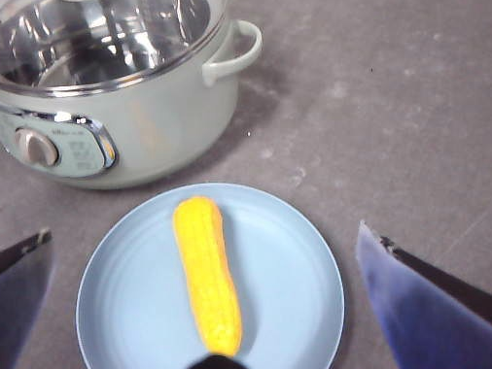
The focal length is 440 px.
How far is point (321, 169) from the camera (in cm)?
42.8
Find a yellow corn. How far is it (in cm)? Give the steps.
Position in the image: (214, 300)
Opposite edges: (192, 197), (223, 353)
Span in pixels = √((223 - 192)² + (353 - 197)²) = 159 px
Real span ≈ 12.4 cm
Depth = focal length · real span / span in pixels = 440 · 12.4 / 159 = 34.3 cm
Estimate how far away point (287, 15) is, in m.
0.612
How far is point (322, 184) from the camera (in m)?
0.417
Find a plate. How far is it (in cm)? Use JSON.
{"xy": [138, 338], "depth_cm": 6.4}
